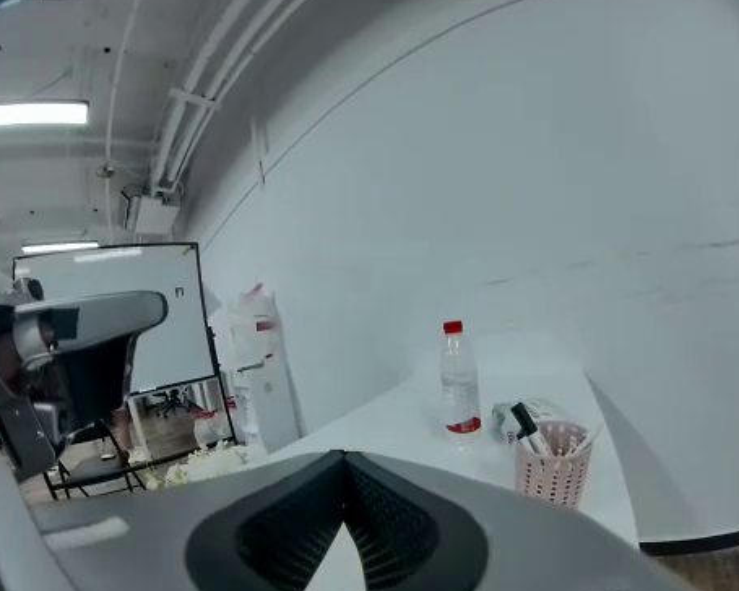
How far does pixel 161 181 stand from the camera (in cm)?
193.2

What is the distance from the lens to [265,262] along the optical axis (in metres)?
1.56

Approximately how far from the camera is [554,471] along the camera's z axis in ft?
0.58

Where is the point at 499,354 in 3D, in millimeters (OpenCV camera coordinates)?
(431, 183, 751)

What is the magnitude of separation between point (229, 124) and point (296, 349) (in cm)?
224.1

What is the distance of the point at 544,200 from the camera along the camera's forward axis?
0.67 m

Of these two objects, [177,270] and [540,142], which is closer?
[540,142]

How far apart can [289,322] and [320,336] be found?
0.28 m

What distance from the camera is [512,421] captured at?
0.34 m

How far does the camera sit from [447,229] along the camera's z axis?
860 millimetres

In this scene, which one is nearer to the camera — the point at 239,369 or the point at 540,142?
the point at 540,142

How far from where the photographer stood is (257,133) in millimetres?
1621

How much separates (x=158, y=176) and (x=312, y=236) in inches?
77.04

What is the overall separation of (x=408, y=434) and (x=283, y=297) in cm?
119.7

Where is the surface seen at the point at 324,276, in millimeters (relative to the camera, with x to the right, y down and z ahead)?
(-228, -97, 1232)

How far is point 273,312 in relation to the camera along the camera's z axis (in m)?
1.50

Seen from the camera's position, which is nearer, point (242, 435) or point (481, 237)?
point (481, 237)

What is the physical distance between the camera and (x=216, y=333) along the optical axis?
1.45 m

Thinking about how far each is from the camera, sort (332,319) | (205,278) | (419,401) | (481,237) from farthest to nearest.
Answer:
(205,278)
(332,319)
(481,237)
(419,401)

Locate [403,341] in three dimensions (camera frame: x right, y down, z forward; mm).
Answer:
(138, 183, 967)

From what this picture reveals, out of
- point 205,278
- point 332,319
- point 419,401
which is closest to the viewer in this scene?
point 419,401

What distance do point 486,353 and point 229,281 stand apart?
78.88 inches

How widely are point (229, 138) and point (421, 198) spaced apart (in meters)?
2.10
